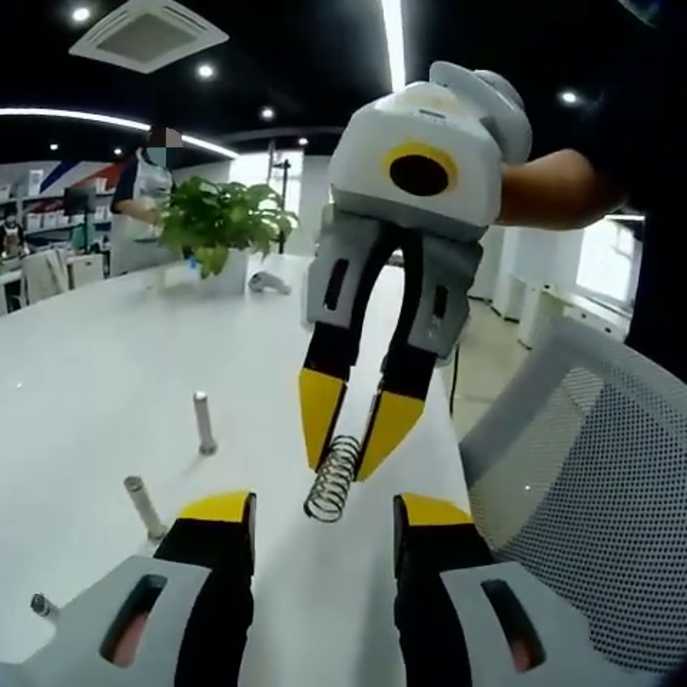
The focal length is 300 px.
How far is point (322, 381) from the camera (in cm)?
13.4
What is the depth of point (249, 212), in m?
0.675
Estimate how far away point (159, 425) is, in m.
0.261
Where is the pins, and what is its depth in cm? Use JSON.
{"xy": [203, 424], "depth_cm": 22.8}
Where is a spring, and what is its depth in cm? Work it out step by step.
Location: (335, 478)
Opposite edges: (318, 471), (350, 485)
Apparent size = √((350 − 318)² + (485 − 471)²) = 35 px
True size ≈ 1.6 cm
Depth = focal length × true size ÷ apparent size = 300 × 1.6 ÷ 35 = 13.7 cm
